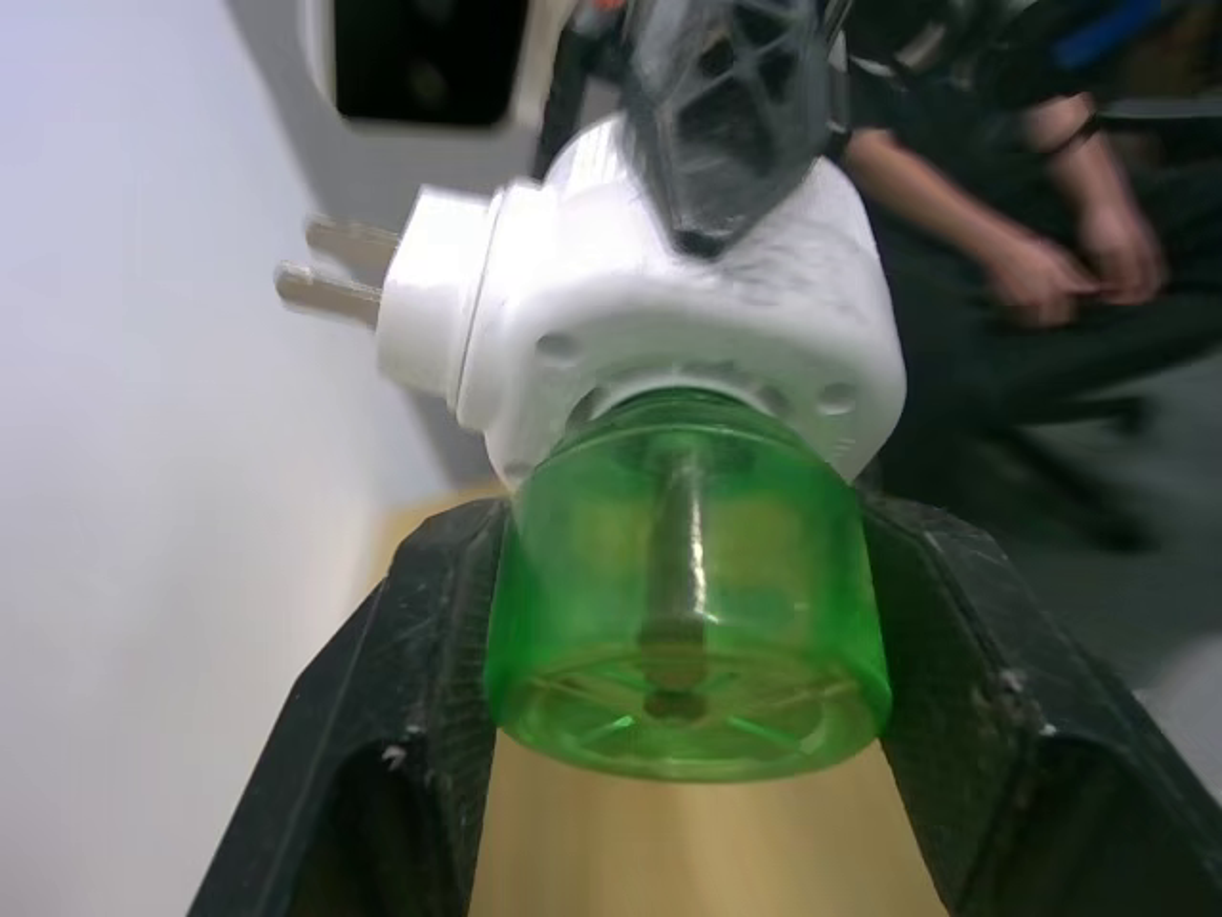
the white cap physical width: 11 millimeters
